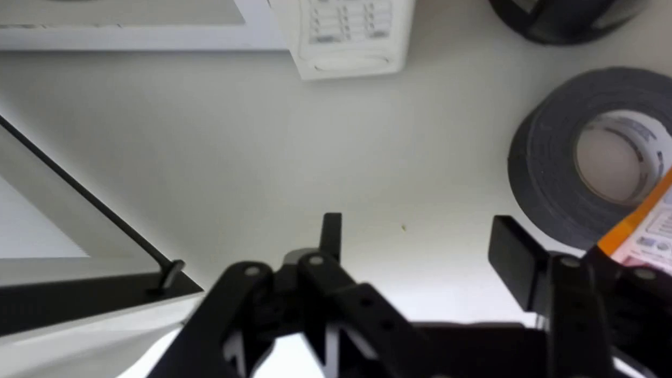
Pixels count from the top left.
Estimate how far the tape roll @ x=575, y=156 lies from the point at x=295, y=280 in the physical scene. 10.8 inches.
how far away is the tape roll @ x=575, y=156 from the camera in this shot 12.0 inches.
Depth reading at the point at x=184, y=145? 14.9 inches.
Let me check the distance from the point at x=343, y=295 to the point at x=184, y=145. 12.8 inches.
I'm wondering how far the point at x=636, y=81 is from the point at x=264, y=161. 12.5 inches.
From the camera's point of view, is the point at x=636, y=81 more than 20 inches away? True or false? False.
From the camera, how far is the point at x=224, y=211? 14.4 inches.
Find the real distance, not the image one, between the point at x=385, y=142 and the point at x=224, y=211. 6.4 inches.
